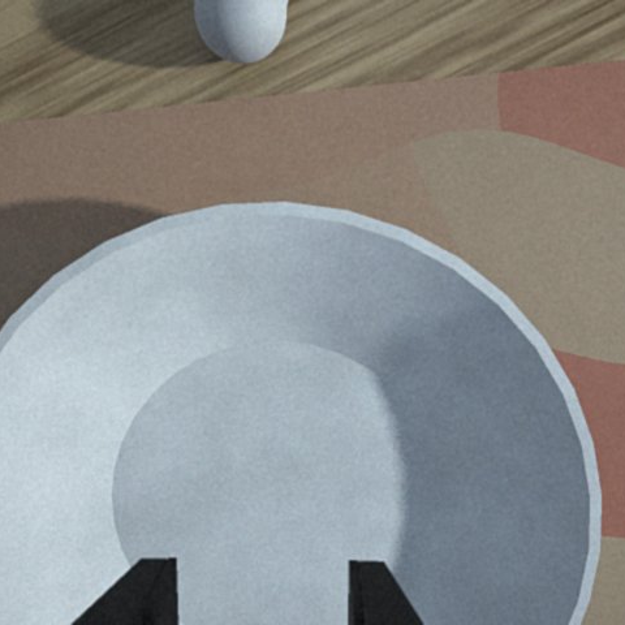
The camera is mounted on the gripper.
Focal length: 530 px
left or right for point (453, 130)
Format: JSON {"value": "right"}
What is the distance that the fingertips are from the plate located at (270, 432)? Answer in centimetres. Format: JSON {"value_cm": 5.6}
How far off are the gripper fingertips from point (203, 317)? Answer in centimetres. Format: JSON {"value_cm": 7.1}
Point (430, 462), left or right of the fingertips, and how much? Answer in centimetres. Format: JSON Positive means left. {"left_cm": -4.3}
